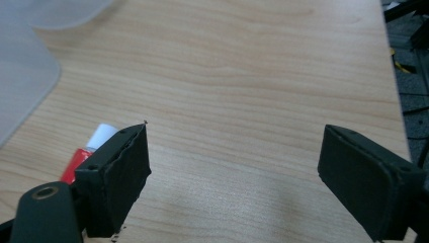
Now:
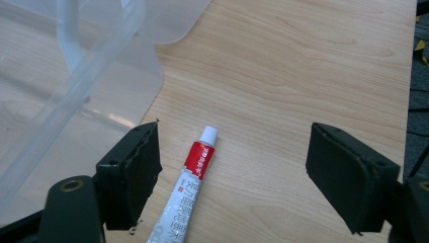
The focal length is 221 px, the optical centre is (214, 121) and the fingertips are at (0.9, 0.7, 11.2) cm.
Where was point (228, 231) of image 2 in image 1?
out of view
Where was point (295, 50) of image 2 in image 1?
[239, 26]
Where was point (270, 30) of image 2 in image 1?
[206, 10]
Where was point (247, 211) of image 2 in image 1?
out of view
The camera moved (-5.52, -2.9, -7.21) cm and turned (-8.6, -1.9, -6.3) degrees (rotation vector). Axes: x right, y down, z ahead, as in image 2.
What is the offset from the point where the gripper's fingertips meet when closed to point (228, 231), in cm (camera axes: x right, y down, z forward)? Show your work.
In image 1: out of view, so can't triangulate
Depth by eye ≈ 18.3 cm
Right of the camera = (x − centre x) × depth ÷ focal length = (228 − 214) × 18.3 ÷ 221 = 1.2 cm
Down from the camera = (y − centre y) × depth ÷ focal length = (231 − 121) × 18.3 ÷ 221 = 9.1 cm
Offset = (right, down, depth) − fingertips = (1.2, 9.1, 18.3) − (0.9, 0.7, 11.2) = (0.3, 8.4, 7.1) cm
Between the fingers? no
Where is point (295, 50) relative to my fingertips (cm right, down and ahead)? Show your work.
In image 1: (239, 26)
Lens distortion: small
Without the rotation = (239, 26) rotated by (8.6, 1.9, 6.3) degrees = (262, -13)
Disparity in y = -13 − 50 = -63 px
Pixels from centre = -13 − 121 = -134 px
Depth = (focal length × move down − pixels from centre × move ahead) ÷ disparity = (221 × (-2.9) − (-134) × (-7.21)) ÷ (-63) = (-640.9 − 966.14) ÷ (-63) = -1607.04 ÷ (-63) = 25.5 cm
Right of the camera ≈ 9.6 cm
Down from the camera ≈ -8.3 cm
Offset = (right, down, depth) − fingertips = (9.6, -8.3, 25.5) − (0.9, 0.7, 11.2) = (8.7, -9.0, 14.3) cm
Between the fingers? no
